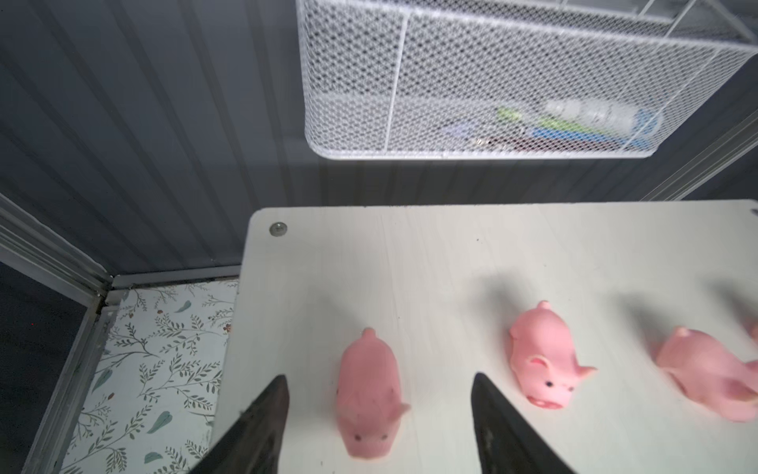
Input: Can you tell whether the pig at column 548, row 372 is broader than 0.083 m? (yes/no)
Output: no
